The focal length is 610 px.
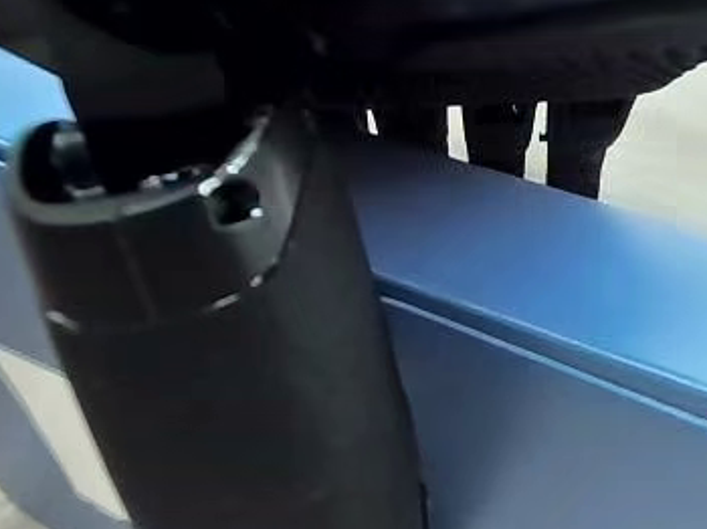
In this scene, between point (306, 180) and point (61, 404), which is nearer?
point (306, 180)

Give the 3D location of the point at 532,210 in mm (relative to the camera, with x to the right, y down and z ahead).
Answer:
(26, -8, 86)

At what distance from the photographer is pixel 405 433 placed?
0.080m

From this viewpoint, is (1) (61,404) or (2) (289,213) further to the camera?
(1) (61,404)

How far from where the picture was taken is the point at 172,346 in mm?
63

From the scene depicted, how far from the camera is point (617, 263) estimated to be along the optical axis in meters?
0.079

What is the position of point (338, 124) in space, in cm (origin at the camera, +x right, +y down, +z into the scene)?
(-0.2, -2.3, 10.1)

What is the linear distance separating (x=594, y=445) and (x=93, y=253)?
63 mm

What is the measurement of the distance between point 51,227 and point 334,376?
0.031m

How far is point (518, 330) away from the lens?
0.075 metres

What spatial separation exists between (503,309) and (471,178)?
0.024 metres

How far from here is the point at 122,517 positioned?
20.1cm

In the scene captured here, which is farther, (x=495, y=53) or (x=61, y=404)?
(x=61, y=404)

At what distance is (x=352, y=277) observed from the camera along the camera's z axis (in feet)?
0.223

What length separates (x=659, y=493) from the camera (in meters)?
0.077

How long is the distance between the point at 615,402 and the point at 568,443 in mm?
10

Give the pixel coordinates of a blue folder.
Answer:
[681,422]

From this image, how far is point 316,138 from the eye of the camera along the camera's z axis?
6.3cm
